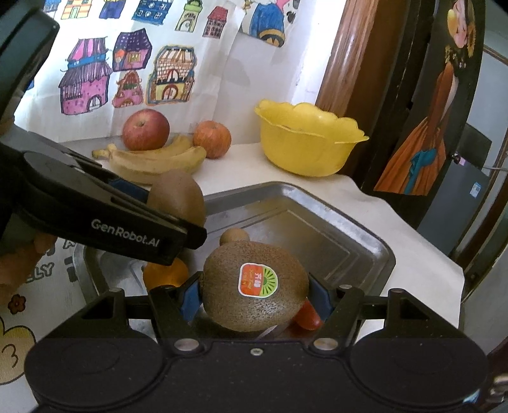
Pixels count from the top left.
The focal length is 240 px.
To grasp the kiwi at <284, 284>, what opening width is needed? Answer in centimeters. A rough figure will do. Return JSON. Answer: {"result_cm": 6}
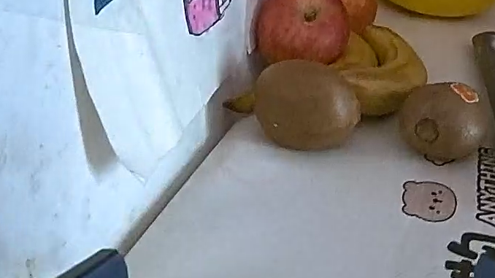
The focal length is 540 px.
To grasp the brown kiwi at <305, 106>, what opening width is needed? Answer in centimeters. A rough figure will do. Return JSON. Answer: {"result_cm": 6}
